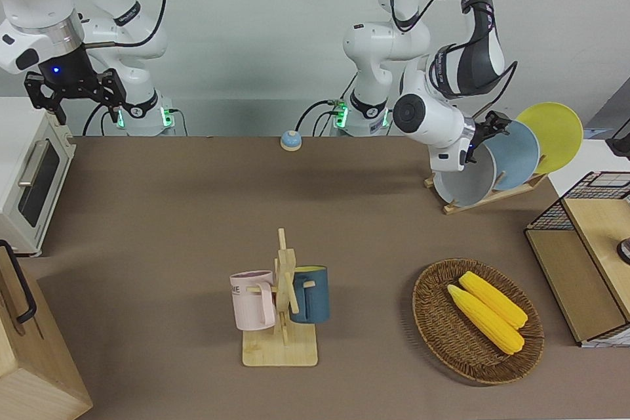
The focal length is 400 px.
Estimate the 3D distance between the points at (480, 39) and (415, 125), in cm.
17.6
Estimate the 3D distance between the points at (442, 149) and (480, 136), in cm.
9.5
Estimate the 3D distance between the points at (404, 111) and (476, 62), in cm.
14.1
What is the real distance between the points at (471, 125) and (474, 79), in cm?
14.1
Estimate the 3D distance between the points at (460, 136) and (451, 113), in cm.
6.4
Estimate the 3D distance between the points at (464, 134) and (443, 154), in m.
0.06
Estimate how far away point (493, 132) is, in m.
0.90
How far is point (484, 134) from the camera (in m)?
0.90
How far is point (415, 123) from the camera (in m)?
0.75
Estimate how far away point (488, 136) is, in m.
0.90
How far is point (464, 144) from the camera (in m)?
0.83
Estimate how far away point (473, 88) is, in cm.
72.4
